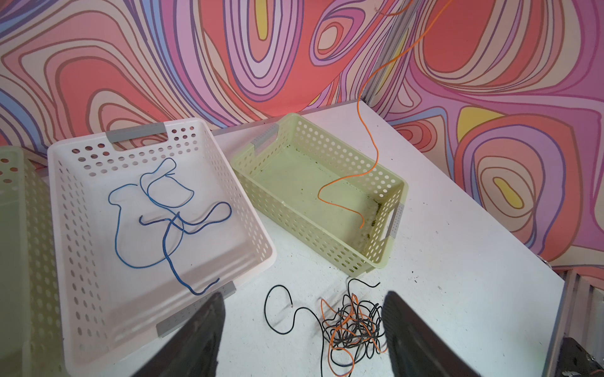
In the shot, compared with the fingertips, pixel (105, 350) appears lower.
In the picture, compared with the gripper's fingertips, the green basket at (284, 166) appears higher.
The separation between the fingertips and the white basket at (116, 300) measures 32 cm.
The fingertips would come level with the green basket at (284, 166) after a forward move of 39 cm.
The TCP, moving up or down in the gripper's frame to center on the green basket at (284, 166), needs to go 10 cm down.
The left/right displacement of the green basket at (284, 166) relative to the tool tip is 4 cm to the left.
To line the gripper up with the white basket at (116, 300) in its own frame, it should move 24 cm to the left and 16 cm down.
